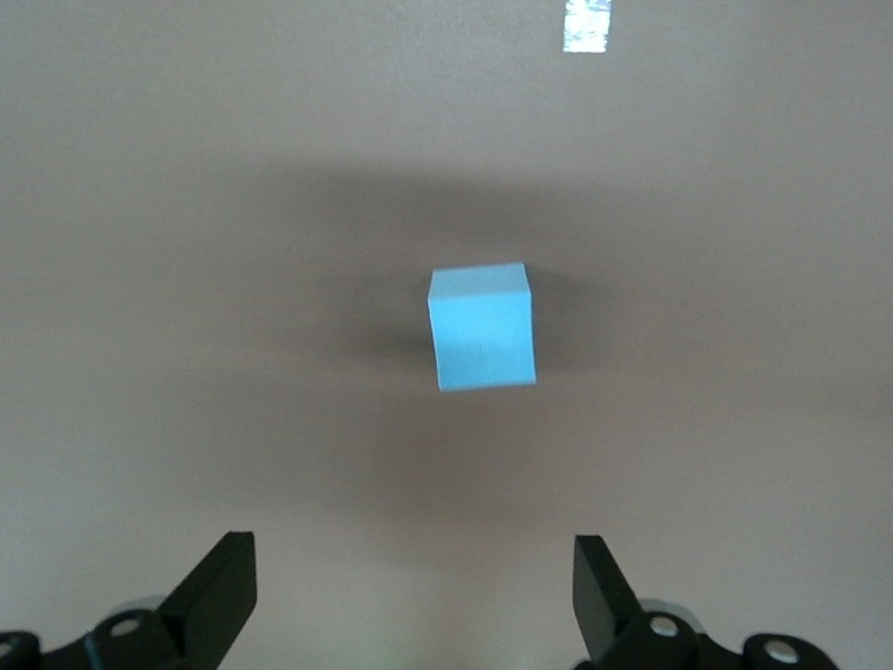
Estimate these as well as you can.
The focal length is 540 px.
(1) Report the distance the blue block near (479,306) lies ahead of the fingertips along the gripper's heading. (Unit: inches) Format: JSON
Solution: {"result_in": 6.2}
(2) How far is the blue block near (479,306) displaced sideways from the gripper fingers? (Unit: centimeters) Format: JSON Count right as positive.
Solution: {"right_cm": 2.7}
